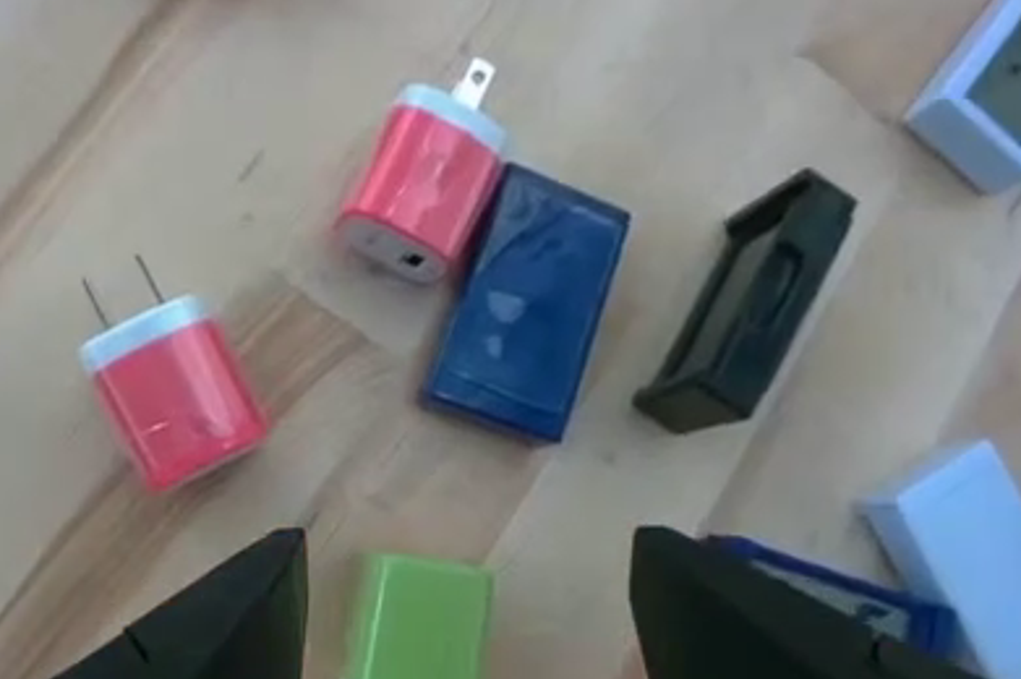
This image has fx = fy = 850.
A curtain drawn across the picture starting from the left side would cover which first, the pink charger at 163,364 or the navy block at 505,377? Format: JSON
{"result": "the pink charger"}
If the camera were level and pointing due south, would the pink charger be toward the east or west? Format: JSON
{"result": "east"}
